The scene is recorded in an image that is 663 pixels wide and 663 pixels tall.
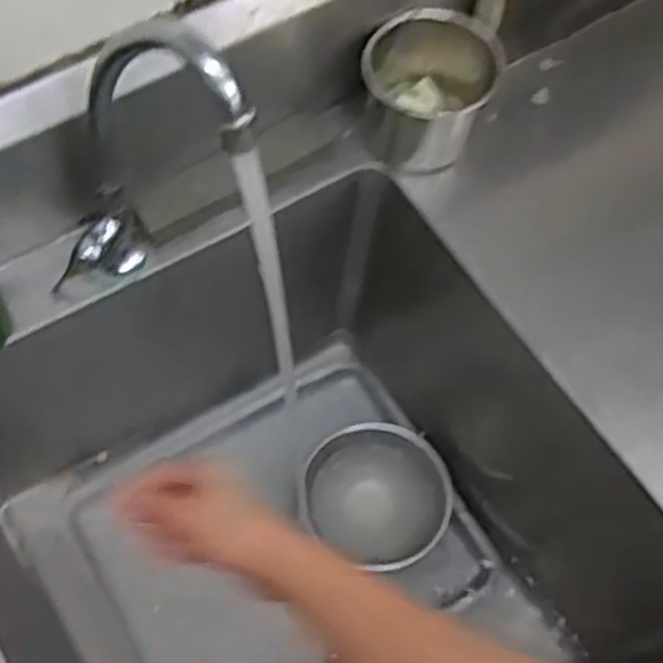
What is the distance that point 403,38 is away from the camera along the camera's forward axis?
802mm

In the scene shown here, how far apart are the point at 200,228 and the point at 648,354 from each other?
1.345 ft

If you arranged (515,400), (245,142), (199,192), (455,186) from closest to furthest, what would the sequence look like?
(245,142)
(199,192)
(455,186)
(515,400)

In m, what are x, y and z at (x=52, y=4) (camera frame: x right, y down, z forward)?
(-0.205, -0.237, 0.619)

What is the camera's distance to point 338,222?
88.7 centimetres

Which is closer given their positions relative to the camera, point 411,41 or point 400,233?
point 411,41

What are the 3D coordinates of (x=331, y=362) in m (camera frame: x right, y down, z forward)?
(-0.002, 0.042, 1.086)

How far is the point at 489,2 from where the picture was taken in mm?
834

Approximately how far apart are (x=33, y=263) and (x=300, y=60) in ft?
0.992

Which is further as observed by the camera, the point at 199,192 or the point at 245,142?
the point at 199,192

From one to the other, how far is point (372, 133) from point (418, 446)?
1.179ft

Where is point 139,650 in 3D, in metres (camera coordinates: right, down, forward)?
(-0.217, 0.363, 0.897)

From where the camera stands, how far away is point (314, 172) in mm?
846

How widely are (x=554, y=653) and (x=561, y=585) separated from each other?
0.076 meters

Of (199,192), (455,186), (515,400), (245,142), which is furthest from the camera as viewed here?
(515,400)

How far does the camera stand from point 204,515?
553mm

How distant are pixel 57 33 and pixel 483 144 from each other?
44.2 centimetres

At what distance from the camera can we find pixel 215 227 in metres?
0.772

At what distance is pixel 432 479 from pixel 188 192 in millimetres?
447

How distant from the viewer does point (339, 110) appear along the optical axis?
0.833 m

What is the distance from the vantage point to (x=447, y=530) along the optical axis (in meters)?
0.977

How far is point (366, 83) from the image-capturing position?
2.607 feet

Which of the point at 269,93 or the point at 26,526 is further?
the point at 26,526
